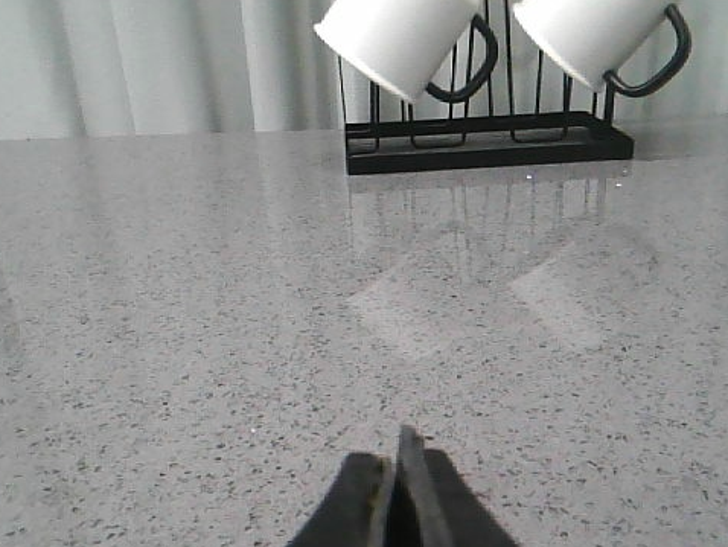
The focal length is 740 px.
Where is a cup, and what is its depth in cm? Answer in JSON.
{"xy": [590, 34], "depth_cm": 51.6}
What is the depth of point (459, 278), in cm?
38.6
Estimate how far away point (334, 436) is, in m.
0.261
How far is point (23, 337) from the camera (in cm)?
34.6
